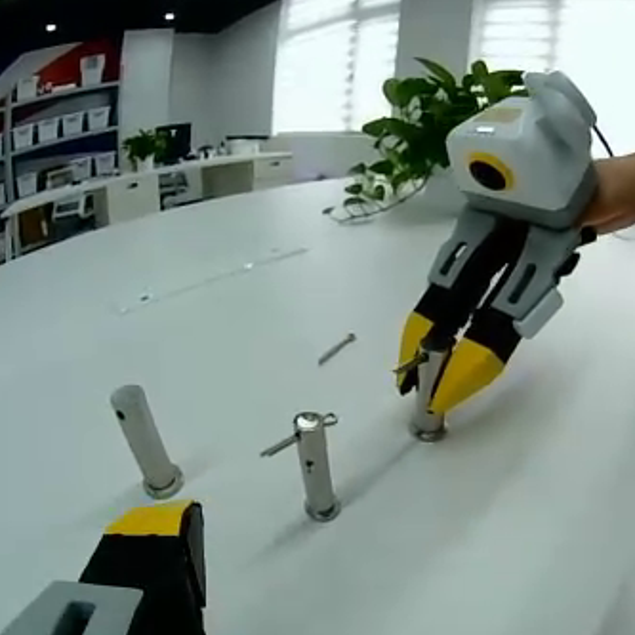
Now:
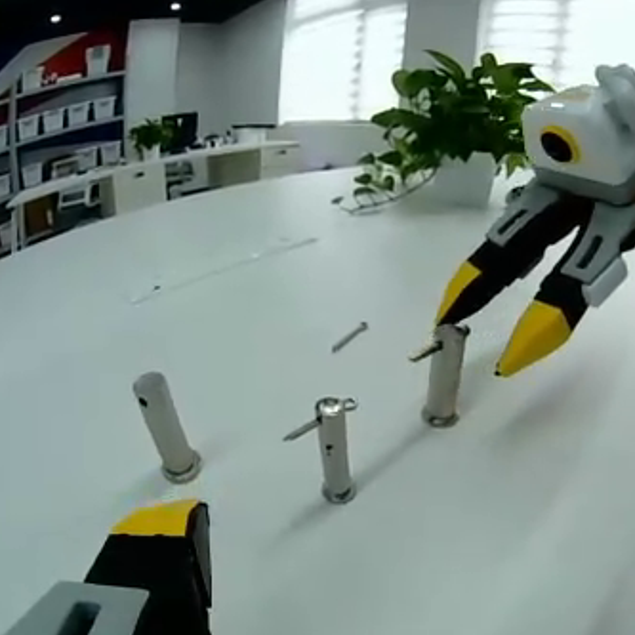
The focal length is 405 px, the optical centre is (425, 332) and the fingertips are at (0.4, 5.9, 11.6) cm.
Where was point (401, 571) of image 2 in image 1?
[388, 590]
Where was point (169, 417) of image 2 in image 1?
[148, 430]
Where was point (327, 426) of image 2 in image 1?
[306, 441]
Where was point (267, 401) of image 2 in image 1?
[252, 411]
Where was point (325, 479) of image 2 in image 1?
[307, 496]
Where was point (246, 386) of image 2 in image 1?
[230, 398]
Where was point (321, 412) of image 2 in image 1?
[299, 427]
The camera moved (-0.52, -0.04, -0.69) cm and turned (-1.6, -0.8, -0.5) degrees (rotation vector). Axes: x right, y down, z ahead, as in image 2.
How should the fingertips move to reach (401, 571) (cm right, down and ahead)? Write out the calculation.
Match in image 1: (388, 590)
Lens distortion: too large to triangulate
Depth: about 16.7 cm
Right of the camera: about -1.1 cm
Down from the camera: about 11.3 cm
Offset = (right, down, depth) - fingertips = (-1.1, 11.3, 16.7) - (0.4, 5.9, 11.6) = (-1.5, 5.4, 5.1) cm
Between the fingers? no
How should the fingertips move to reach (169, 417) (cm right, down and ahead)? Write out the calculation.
Match in image 1: (148, 430)
Lens distortion: too large to triangulate
Depth: about 17.8 cm
Right of the camera: about -13.5 cm
Down from the camera: about 4.4 cm
Offset = (right, down, depth) - fingertips = (-13.5, 4.4, 17.8) - (0.4, 5.9, 11.6) = (-13.9, -1.5, 6.2) cm
Between the fingers? no
